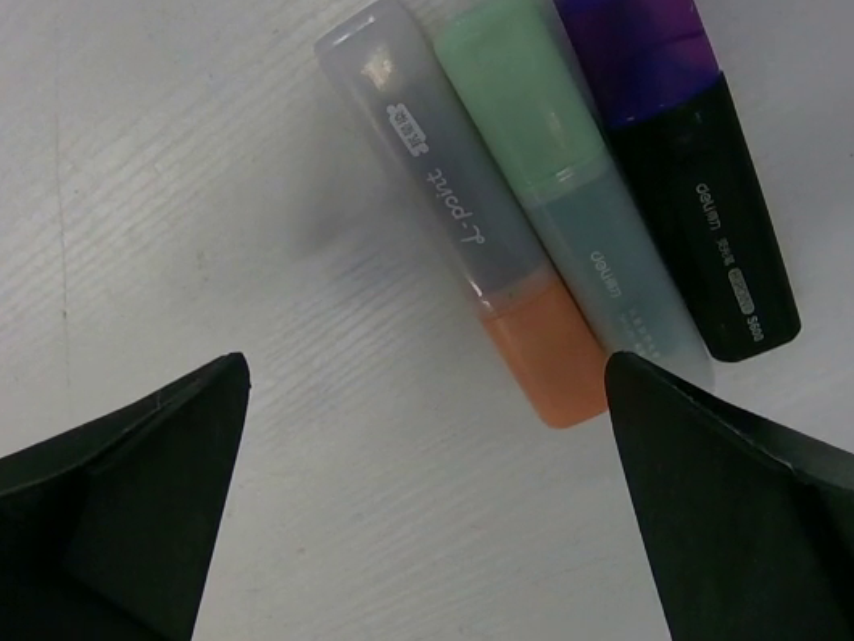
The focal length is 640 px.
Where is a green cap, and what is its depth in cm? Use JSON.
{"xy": [506, 68], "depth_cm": 13.6}
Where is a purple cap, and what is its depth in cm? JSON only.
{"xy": [635, 29], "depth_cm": 13.2}
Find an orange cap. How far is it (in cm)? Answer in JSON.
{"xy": [553, 355], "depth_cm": 16.4}
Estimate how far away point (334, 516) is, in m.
0.21
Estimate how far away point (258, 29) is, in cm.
15.3
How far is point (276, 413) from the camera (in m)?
0.20
